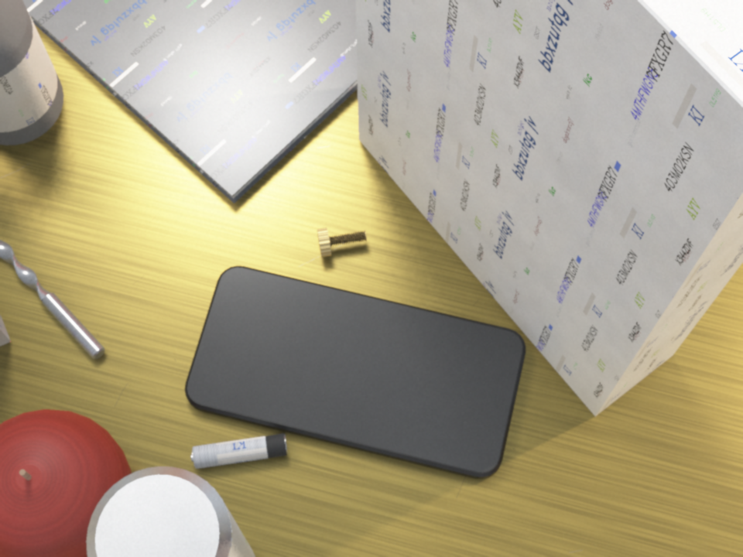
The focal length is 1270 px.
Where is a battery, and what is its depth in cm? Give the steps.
Location: (239, 451)
Edge pixels: (191, 458), (285, 444)
Apparent span = √((285 - 191)² + (458 - 444)²) = 95 px
Actual span ≈ 4.5 cm
Depth = focal length × actual span / apparent span = 1270 × 4.5 / 95 = 60.2 cm
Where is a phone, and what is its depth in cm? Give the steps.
Location: (357, 371)
Edge pixels: (201, 332), (513, 408)
Apparent span = √((513 - 201)² + (408 - 332)²) = 321 px
Actual span ≈ 15.6 cm
Depth = focal length × actual span / apparent span = 1270 × 15.6 / 321 = 61.7 cm
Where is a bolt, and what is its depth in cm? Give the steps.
Location: (337, 240)
Edge pixels: (319, 243), (365, 235)
Apparent span = √((365 - 319)² + (243 - 235)²) = 47 px
Actual span ≈ 2.4 cm
Depth = focal length × actual span / apparent span = 1270 × 2.4 / 47 = 64.9 cm
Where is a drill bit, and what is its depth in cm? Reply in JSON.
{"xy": [54, 305], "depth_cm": 62.6}
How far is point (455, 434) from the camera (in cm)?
60.3
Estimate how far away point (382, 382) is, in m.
0.61
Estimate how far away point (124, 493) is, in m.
0.47
